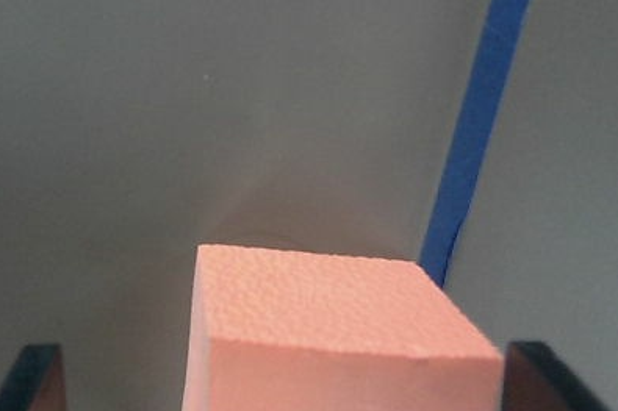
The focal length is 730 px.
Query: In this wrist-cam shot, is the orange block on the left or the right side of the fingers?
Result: right
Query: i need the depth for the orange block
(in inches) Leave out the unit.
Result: 5.6
